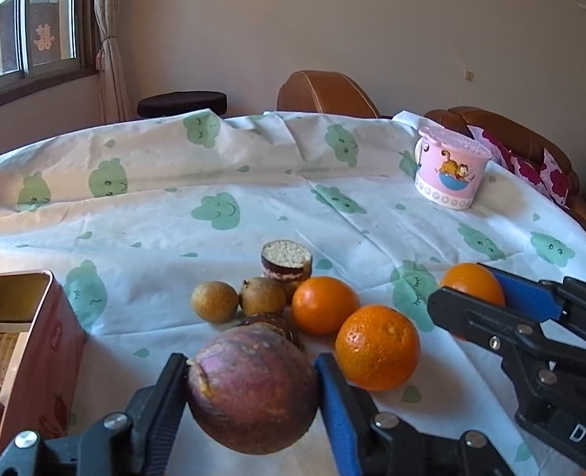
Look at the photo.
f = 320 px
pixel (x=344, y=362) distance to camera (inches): 6
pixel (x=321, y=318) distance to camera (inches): 6
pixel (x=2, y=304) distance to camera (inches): 5
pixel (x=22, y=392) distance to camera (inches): 3
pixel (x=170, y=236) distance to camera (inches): 10
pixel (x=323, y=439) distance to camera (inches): 5
